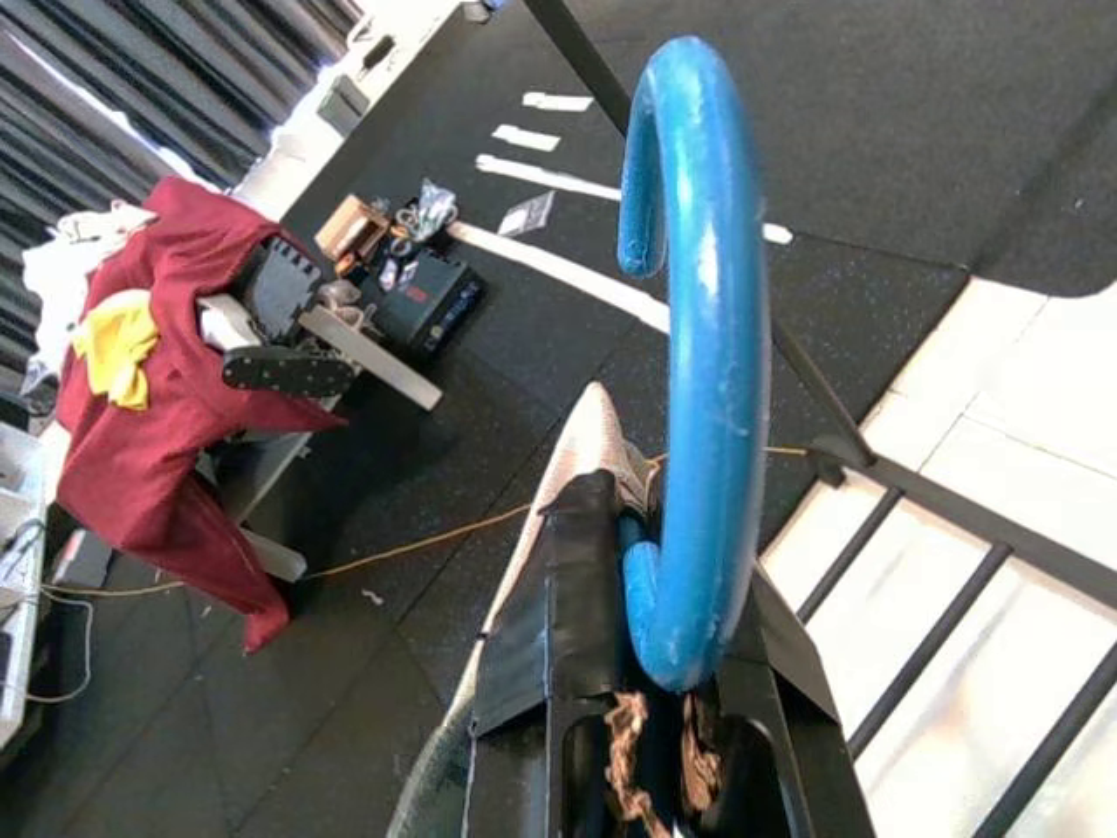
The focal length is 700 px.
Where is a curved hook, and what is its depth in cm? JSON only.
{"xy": [688, 156], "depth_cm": 5.5}
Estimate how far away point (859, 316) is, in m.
0.921
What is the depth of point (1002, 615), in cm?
68.6
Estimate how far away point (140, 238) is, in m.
1.270
